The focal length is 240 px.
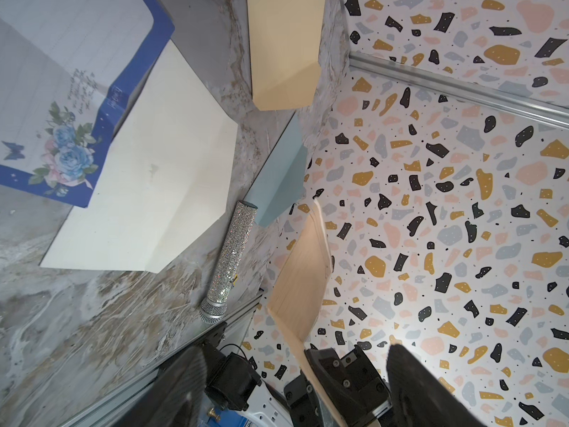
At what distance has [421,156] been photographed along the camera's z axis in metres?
0.65

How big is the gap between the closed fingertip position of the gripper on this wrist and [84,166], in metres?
0.21

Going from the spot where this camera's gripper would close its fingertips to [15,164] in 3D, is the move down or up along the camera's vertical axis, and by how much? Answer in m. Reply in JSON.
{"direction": "up", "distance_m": 0.083}

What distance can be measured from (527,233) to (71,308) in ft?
2.97

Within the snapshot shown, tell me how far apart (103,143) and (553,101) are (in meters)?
0.82

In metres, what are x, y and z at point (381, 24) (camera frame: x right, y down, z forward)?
(0.216, -0.393, 0.535)

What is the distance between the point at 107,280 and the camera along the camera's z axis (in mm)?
275

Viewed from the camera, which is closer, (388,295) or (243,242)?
(243,242)

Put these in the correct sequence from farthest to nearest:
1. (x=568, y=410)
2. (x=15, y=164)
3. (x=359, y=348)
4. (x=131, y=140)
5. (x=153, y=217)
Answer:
(x=568, y=410) > (x=153, y=217) > (x=359, y=348) > (x=131, y=140) > (x=15, y=164)

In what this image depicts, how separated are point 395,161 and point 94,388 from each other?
2.490ft

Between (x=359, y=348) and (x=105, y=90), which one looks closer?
(x=105, y=90)

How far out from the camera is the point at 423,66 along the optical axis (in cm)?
59.7

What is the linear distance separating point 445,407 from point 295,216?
2.346 ft

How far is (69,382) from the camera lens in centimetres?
28.5

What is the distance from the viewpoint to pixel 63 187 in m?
0.19

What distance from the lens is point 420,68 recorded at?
1.998 ft

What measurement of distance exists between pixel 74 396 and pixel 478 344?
87.1 centimetres

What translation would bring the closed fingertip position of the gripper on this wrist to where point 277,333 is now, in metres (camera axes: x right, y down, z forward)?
(-0.028, 0.328, 0.705)

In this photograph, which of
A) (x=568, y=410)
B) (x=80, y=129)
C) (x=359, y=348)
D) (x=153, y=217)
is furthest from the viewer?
(x=568, y=410)

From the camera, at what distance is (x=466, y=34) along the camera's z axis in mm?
458

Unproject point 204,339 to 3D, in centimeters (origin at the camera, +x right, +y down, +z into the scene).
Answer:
(-17.7, 26.4, 53.4)

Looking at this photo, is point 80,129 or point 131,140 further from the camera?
point 131,140

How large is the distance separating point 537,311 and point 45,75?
0.97 m

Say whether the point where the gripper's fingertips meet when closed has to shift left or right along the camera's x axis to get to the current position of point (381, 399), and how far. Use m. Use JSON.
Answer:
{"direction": "right", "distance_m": 0.089}

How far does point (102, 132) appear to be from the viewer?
0.681 ft

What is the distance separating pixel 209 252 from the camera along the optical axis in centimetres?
43.2

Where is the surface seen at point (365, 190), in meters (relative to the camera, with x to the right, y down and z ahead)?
(0.242, -0.061, 0.704)
